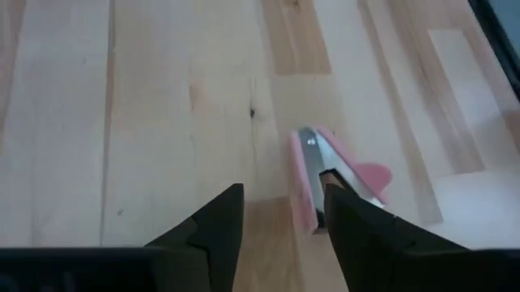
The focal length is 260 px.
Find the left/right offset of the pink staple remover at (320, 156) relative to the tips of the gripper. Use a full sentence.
For the fingers to line up with the pink staple remover at (320, 156), the hand should shift 1.9 cm to the right.
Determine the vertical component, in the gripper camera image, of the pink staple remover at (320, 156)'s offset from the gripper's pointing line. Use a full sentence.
In the gripper's frame, the pink staple remover at (320, 156) sits relative to its pointing line, up or down, at 0.6 cm up.
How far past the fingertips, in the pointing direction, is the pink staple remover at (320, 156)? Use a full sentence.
Looking down the gripper's axis, the fingertips are behind the pink staple remover at (320, 156) by 2.7 cm.
